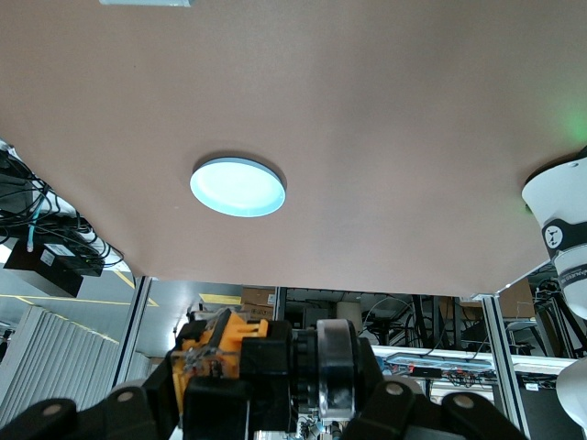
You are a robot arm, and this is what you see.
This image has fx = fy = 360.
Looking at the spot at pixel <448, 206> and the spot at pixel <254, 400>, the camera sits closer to the spot at pixel <254, 400>.
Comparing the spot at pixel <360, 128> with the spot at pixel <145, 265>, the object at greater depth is the spot at pixel <145, 265>.
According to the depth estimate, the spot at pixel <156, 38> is 17.2 inches from the camera.
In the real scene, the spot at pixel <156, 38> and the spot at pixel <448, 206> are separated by 23.5 inches, point to point.
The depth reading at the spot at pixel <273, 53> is 17.6 inches.
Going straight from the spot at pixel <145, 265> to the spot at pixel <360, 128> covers 33.1 inches.
